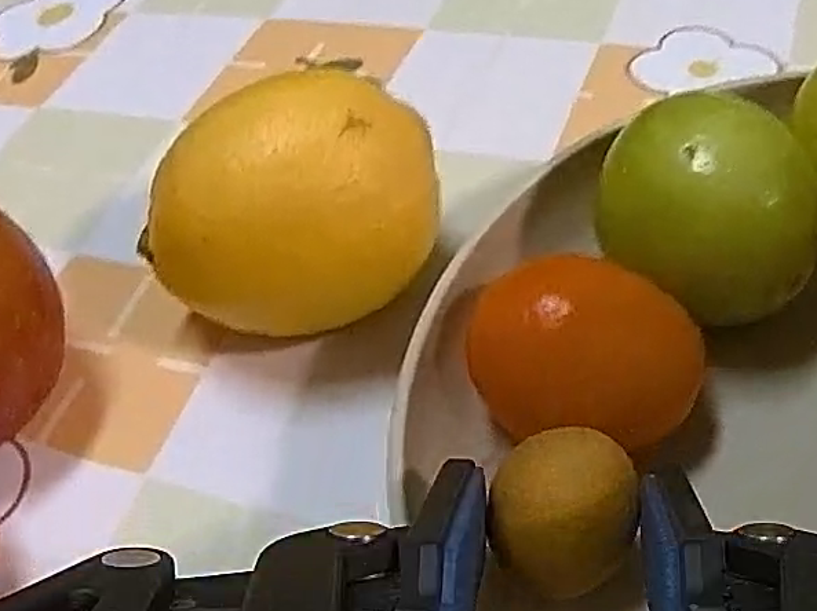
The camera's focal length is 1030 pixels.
Using the yellow fruit seen at x=565, y=490 as the anchor, say whether the large lemon seen at x=298, y=198 is right or left of it in the image.
left

To get to the yellow fruit seen at x=565, y=490, what vertical direction in the photo does the large lemon seen at x=298, y=198 need to move in?
down

Is the width of the large lemon seen at x=298, y=198 smaller than 1 inch?
no

